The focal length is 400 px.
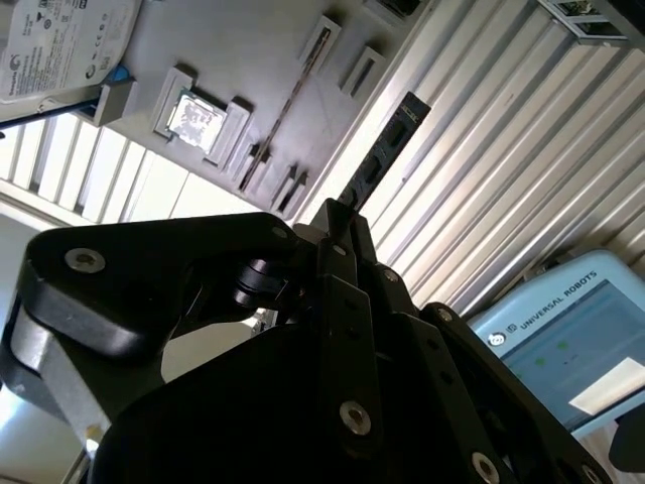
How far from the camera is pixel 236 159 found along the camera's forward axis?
12.89 inches

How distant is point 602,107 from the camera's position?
1.025ft

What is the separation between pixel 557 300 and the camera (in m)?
0.357

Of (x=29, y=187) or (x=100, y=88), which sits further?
(x=29, y=187)

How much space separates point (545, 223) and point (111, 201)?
1.297ft

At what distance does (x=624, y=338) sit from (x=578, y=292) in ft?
0.272

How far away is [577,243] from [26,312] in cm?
42.1

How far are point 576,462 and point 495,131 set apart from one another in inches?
11.47

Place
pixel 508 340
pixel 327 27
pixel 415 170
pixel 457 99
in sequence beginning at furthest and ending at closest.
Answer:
pixel 508 340 > pixel 415 170 > pixel 457 99 > pixel 327 27

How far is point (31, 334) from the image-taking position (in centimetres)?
6.9

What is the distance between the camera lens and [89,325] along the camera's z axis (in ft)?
0.213

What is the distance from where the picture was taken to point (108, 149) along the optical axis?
0.335m

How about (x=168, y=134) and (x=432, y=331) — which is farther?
(x=168, y=134)

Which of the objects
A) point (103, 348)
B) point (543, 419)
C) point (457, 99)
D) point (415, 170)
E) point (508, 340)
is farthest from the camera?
point (508, 340)

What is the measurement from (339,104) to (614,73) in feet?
0.690

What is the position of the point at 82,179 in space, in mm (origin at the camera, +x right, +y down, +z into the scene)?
(-211, -54, 349)

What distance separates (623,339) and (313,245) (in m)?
0.403

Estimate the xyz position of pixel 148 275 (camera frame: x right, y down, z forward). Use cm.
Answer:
(-3.3, 0.7, 7.5)

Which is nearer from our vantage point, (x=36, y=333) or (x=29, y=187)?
(x=36, y=333)

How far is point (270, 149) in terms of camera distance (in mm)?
326

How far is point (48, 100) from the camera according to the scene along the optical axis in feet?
0.769

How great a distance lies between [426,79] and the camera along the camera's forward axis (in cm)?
30.4

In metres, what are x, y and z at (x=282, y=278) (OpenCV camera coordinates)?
(-0.010, 0.010, 0.106)
